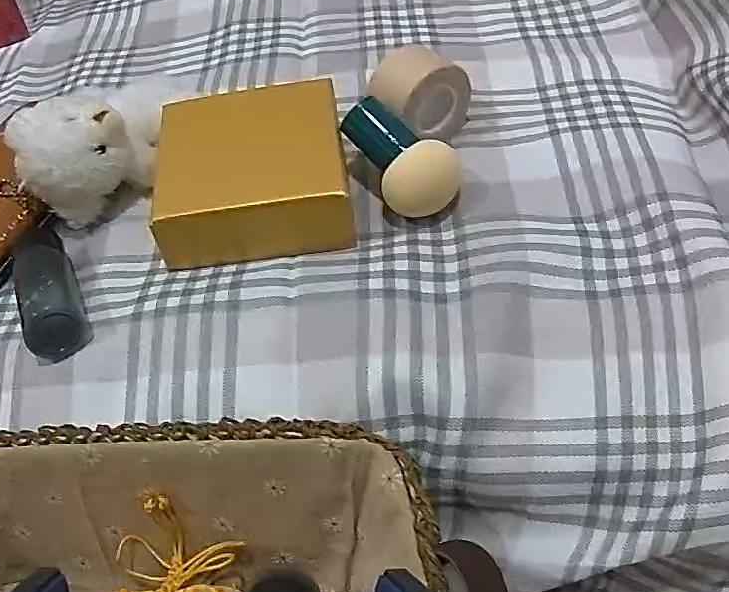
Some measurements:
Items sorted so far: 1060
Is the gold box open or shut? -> Shut
Distance of the plaid sheet at 607,244 from the lens? -> approximately 12.3 in
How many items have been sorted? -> So far, 1060 items have been sorted.
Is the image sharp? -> It's a little soft and grainy, but the main objects are clear enough to make out.
What's the distance from my viewpoint to the wicker basket at 168,434? -> approximately 10.9 in
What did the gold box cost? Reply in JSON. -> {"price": null, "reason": "can't tell from the photo"}
